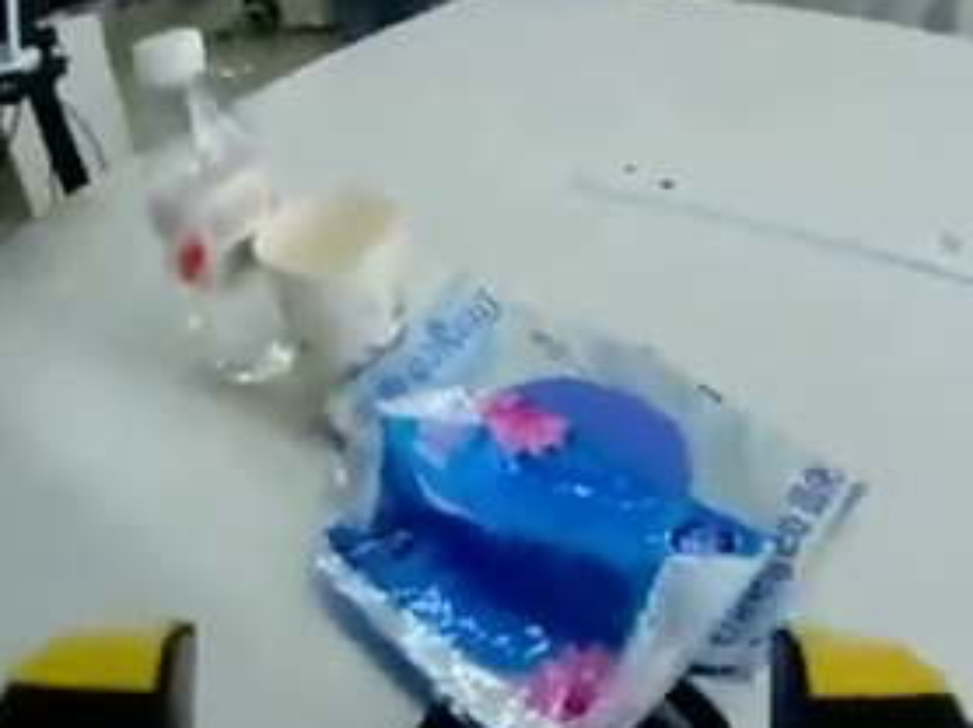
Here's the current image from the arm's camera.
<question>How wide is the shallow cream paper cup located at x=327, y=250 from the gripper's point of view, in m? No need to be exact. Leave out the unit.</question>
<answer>0.06</answer>
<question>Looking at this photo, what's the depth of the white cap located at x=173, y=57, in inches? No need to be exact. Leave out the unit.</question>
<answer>11</answer>
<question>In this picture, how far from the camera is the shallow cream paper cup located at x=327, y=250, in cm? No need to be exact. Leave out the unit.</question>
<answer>32</answer>
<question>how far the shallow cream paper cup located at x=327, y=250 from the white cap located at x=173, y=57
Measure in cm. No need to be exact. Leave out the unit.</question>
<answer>11</answer>
